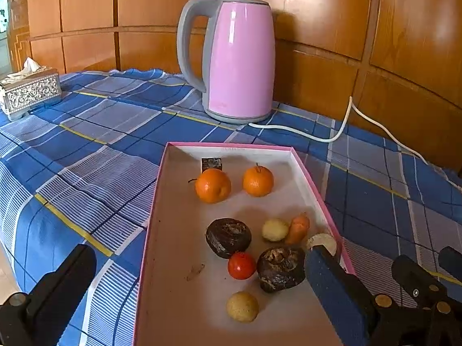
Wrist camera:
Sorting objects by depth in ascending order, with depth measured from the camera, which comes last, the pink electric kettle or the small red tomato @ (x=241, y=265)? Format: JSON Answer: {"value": "the pink electric kettle"}
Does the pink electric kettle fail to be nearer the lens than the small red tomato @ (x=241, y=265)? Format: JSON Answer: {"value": "yes"}
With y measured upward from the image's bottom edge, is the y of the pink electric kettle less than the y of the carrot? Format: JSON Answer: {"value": "no"}
